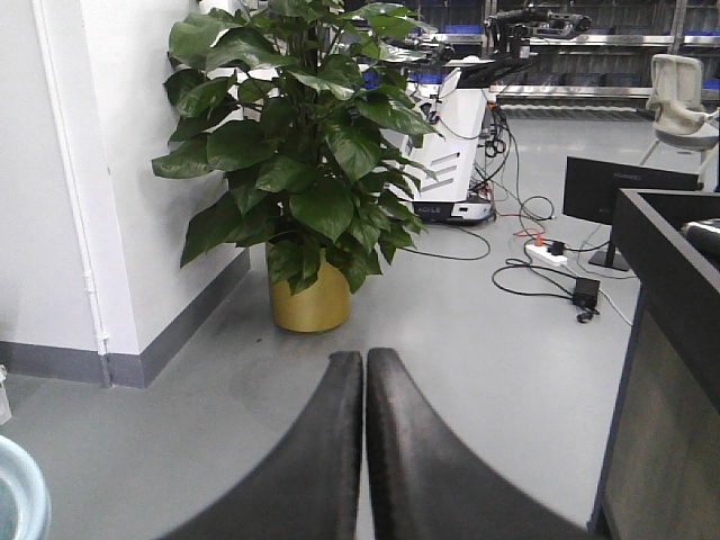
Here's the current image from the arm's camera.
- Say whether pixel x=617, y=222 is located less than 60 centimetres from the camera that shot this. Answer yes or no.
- No
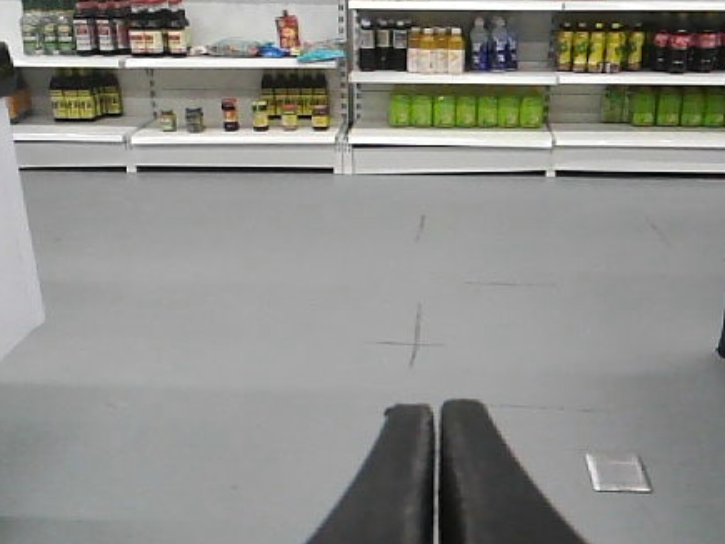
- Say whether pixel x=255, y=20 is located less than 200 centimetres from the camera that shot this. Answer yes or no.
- No
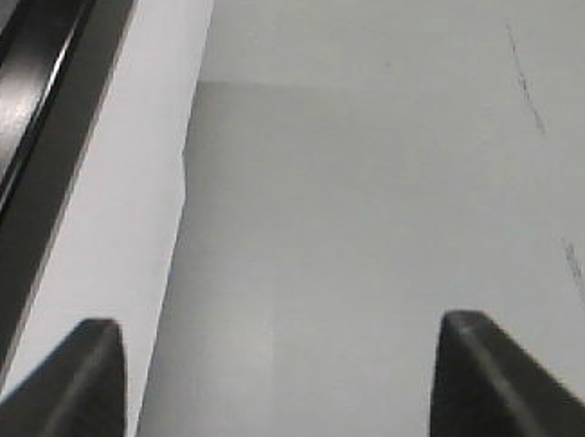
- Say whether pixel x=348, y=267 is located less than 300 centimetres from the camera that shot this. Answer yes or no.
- Yes
